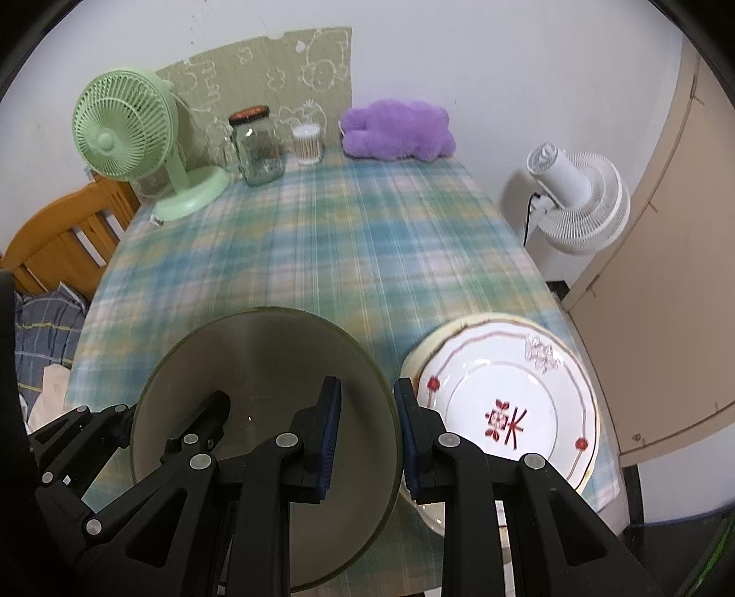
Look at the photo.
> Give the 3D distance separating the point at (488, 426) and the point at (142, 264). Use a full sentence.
Measured point to point, the point at (488, 426) and the point at (142, 264) are 524 mm apart.
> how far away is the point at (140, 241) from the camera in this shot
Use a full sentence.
Along the camera's viewing axis, the point at (140, 241) is 387 mm out.
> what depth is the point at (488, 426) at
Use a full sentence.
Looking through the camera, the point at (488, 426) is about 212 mm away.
